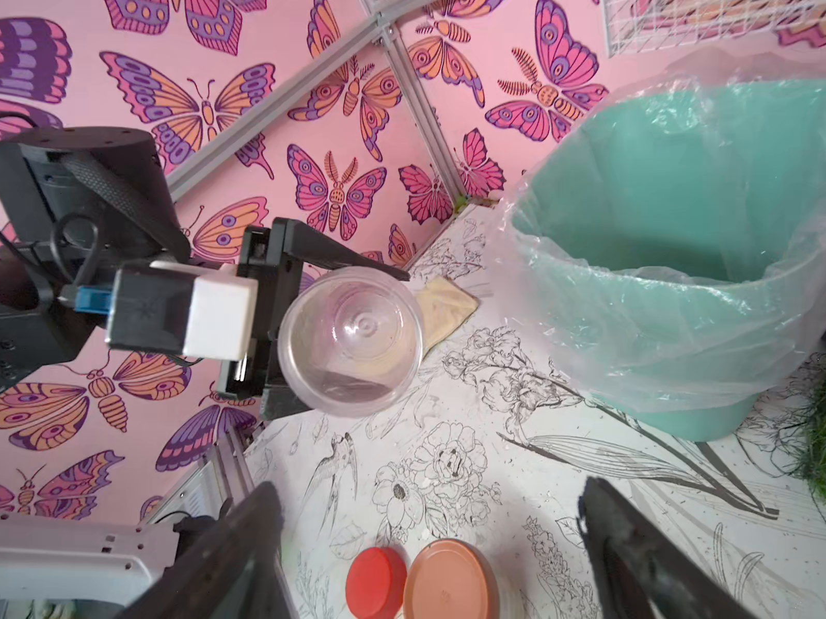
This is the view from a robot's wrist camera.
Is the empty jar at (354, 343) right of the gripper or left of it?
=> From what I can see, left.
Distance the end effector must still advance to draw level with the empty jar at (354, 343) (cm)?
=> Estimated 8.6 cm.
